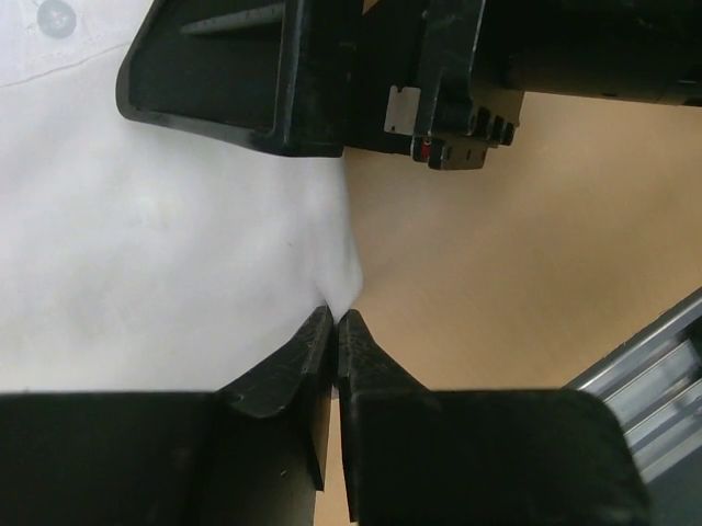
I'd like the distance from the camera to the point at <276, 121>. Use inches. Answer in a sentence.
From the viewpoint of this photo, the point at <276, 121> is 3.2 inches away.
How far does the camera sit from the point at <56, 123> in inches? Answer in a sentence.
The point at <56, 123> has a depth from the camera of 6.3 inches.
Between the point at <214, 46> and the point at <308, 193>, what's the distance in inches? Answer in a sentence.
The actual distance between the point at <214, 46> and the point at <308, 193> is close to 3.5 inches.
What depth does the camera see the point at <264, 256> at in inches? Answer in a sentence.
The image puts the point at <264, 256> at a depth of 7.6 inches.
How far back from the lens is the point at <414, 362> in inches? Answer in a sentence.
The distance between the lens and the point at <414, 362> is 8.7 inches.
For this image, determine the depth of the point at <214, 46>. Use inches. Answer in a sentence.
The z-distance from the camera to the point at <214, 46> is 4.2 inches.
Looking at this photo, what's the depth of the point at <658, 92> in inches? Answer in a sentence.
The point at <658, 92> sits 3.7 inches from the camera.
Between the point at <276, 121> and the point at <264, 256>, how far is it in inches? Answer in a sentence.
From the point at <264, 256> to the point at <276, 121> it is 4.5 inches.
